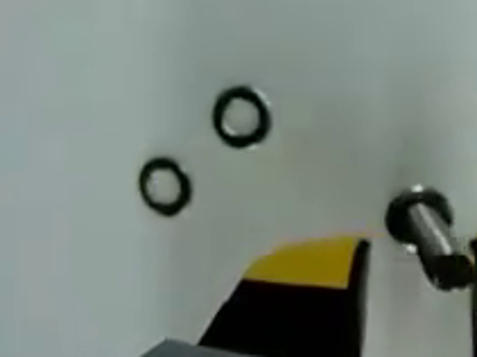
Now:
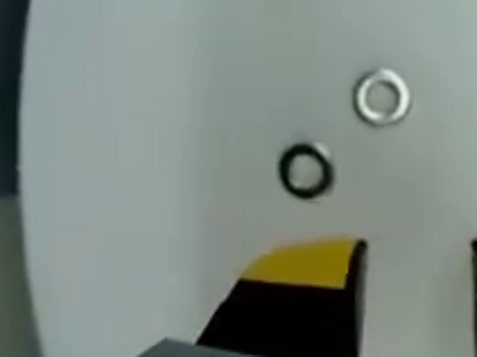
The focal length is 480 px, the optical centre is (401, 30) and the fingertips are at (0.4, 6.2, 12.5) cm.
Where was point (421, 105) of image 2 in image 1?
[287, 124]
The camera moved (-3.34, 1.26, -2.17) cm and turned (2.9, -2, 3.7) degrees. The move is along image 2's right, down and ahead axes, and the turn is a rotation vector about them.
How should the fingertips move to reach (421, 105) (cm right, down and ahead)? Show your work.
In image 1: (287, 124)
Lens distortion: small
Corrected for the turn = (287, 124) rotated by (-2.9, 2, -3.7) degrees = (310, 155)
Shift in x = 310 - 421 = -111 px
Pixels from centre = 310 - 401 = -91 px
Depth = (focal length * move right - pixels from centre * move ahead) / shift = (480 * (-3.34) - (-91) * (-2.17)) / (-111) = (-1603.2 - 197.47) / (-111) = -1800.67 / (-111) = 16.2 cm
Right of the camera = (x - centre x) * depth / focal length = (421 - 401) * 16.2 / 480 = 0.7 cm
Down from the camera = (y - centre y) * depth / focal length = (105 - 30) * 16.2 / 480 = 2.5 cm
Offset = (right, down, depth) - fingertips = (0.7, 2.5, 16.2) - (0.4, 6.2, 12.5) = (0.3, -3.7, 3.7) cm
Would the fingertips close on that exact spot? no
